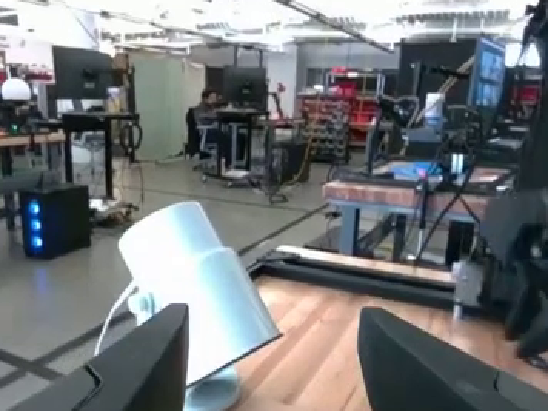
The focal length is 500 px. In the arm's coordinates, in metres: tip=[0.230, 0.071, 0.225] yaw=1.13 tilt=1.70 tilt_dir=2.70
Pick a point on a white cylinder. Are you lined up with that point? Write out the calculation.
White cylinder: at (183, 267)
Spot straight below the gripper: below the picture
Gap right in the picture ~ -0.054 m
Gap up in the picture ~ 0.317 m
Picture right, in the arm's axes = (cos(yaw), sin(yaw)) = (cos(1.13), sin(1.13)) = (0.427, 0.904)
Picture up, in the arm's axes = (-sin(yaw), cos(yaw)) = (-0.904, 0.427)
Move = gap right * picture right + gap up * picture up = -0.054 * (0.427, 0.904) + 0.317 * (-0.904, 0.427) = (-0.310, 0.087) m
Target = tip + move = (0.230, 0.071) + (-0.310, 0.087) = (-0.080, 0.158) m
Distance to move = sqrt((-0.310)**2 + 0.087**2) = 0.322 m
Lined up (within 0.02 m)? 0.322 >= 0.02, so no
